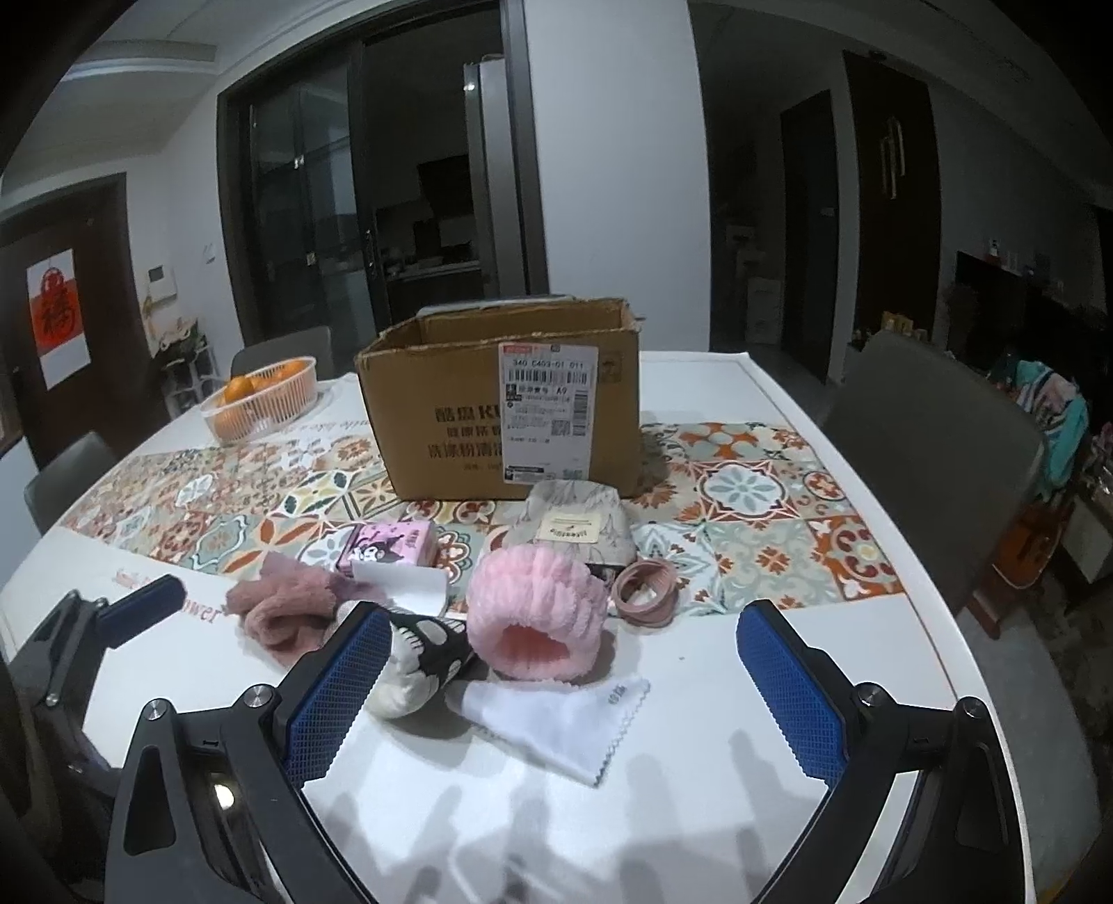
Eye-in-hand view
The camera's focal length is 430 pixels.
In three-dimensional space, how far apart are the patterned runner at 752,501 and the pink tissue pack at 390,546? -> 12.0 inches
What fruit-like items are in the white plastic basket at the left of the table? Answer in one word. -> Oranges
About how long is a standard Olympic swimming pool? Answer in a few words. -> 50 metres long
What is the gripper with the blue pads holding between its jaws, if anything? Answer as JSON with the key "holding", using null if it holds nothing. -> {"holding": null}
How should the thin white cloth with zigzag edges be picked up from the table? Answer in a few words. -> Pinch it gently by an edge
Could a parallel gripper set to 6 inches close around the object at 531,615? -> yes
